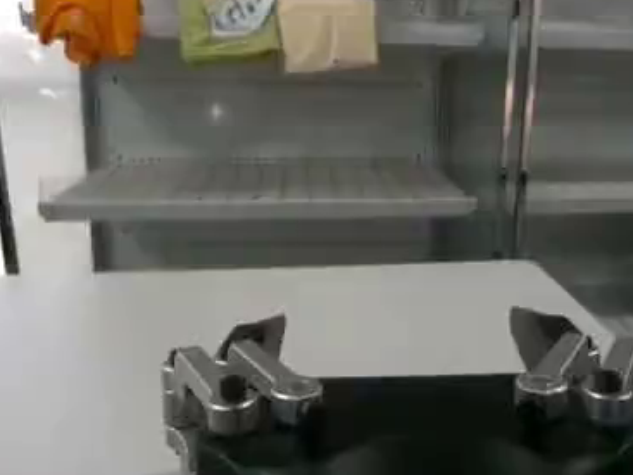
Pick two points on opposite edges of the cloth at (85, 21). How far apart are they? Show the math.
Actual size ≈ 18.9 cm
Edges: (35, 21), (140, 21)
Apparent size = 140 − 35 = 105 px
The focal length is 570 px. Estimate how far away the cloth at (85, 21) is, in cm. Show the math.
Distance from the camera = focal length × actual size / apparent size = 570 × 18.9 / 105 = 102.6 cm
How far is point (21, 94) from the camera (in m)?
1.592
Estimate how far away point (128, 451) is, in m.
0.350
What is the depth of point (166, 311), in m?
0.534
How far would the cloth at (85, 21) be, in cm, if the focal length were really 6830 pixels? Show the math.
Distance from the camera = focal length × actual size / apparent size = 6830 × 18.9 / 105 = 1229.4 cm
